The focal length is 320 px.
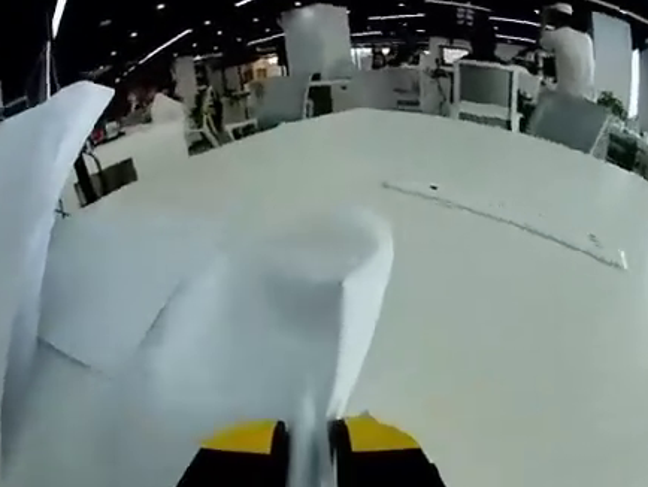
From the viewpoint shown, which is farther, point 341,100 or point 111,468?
point 341,100

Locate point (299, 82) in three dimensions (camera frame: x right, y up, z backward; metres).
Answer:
(-0.169, 1.205, -2.127)

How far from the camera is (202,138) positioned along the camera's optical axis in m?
2.449

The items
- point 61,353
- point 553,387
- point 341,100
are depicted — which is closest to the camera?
point 553,387

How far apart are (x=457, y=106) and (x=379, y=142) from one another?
1.706 m

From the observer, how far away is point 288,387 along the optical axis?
12.1 cm

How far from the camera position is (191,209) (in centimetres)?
36.3

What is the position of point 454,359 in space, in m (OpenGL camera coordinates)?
(0.072, -0.061, -0.151)

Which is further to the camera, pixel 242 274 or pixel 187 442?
pixel 242 274

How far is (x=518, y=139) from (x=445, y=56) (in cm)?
232.4

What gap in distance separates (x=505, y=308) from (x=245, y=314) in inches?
6.42

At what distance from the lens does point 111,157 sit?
1.528 meters

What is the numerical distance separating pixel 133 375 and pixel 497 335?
0.213m

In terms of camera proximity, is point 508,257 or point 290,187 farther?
point 290,187

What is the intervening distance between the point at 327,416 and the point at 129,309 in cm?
18.3

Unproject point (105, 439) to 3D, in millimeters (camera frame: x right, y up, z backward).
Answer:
(-118, -103, -114)

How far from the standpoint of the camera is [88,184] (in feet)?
2.262

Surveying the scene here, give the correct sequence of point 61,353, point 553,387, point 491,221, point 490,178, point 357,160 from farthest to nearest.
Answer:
point 357,160
point 490,178
point 491,221
point 61,353
point 553,387

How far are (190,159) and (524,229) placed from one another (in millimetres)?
617

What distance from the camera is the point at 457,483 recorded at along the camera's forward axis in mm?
94

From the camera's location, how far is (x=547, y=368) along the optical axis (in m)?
0.134

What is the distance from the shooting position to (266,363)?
13.5 centimetres

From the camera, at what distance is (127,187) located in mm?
519
